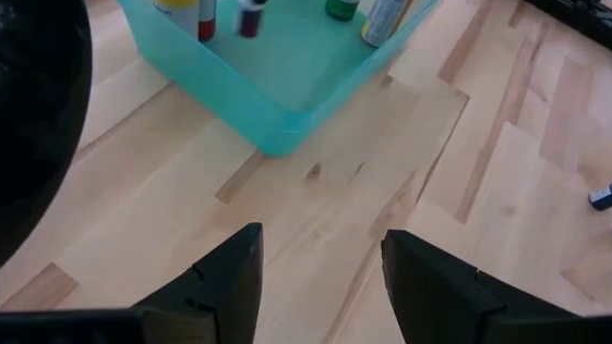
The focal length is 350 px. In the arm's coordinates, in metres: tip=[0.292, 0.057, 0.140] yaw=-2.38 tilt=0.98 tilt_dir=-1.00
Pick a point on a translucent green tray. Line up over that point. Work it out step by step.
Translucent green tray: pixel (273, 81)
Where the gripper would land: (252, 328)
Offset right in the picture: about 0.003 m
Offset up in the picture: about 0.211 m
Picture right, in the arm's axes = (cos(yaw), sin(yaw)) = (cos(-2.38), sin(-2.38)) = (-0.724, -0.690)
Picture up, in the arm's axes = (-sin(yaw), cos(yaw)) = (0.690, -0.724)
Move = offset right * picture right + offset up * picture up = 0.003 * (-0.724, -0.690) + 0.211 * (0.690, -0.724) = (0.143, -0.155) m
Goal = tip + move = (0.292, 0.057) + (0.143, -0.155) = (0.435, -0.098) m
Length of the move = sqrt(0.143^2 + (-0.155)^2) = 0.211 m
Already lined up (within 0.02 m)? 0.211 >= 0.02, so no
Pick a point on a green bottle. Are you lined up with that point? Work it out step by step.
Green bottle: pixel (338, 2)
Where the gripper would land: (252, 328)
Offset right in the picture: about 0.064 m
Offset up in the picture: about 0.321 m
Picture right, in the arm's axes = (cos(yaw), sin(yaw)) = (cos(-2.38), sin(-2.38)) = (-0.724, -0.690)
Picture up, in the arm's axes = (-sin(yaw), cos(yaw)) = (0.690, -0.724)
Move = offset right * picture right + offset up * picture up = 0.064 * (-0.724, -0.690) + 0.321 * (0.690, -0.724) = (0.175, -0.277) m
Goal = tip + move = (0.292, 0.057) + (0.175, -0.277) = (0.467, -0.220) m
Length of the move = sqrt(0.175^2 + (-0.277)^2) = 0.328 m
Lined up (within 0.02 m)? 0.328 >= 0.02, so no
